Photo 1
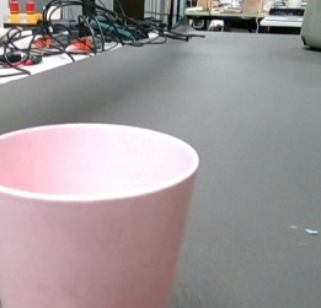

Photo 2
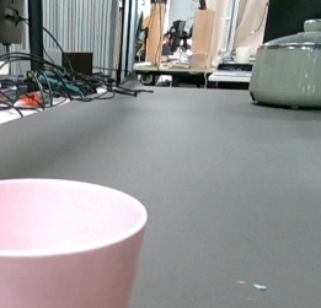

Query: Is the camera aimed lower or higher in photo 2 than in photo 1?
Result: Higher.
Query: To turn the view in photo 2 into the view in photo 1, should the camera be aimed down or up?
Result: Down.
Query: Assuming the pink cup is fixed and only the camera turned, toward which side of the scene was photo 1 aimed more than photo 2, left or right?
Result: Left.
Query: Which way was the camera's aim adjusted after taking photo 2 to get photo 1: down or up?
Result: Down.
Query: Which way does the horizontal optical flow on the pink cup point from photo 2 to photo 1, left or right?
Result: Right.
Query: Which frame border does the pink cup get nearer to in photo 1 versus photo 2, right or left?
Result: Right.
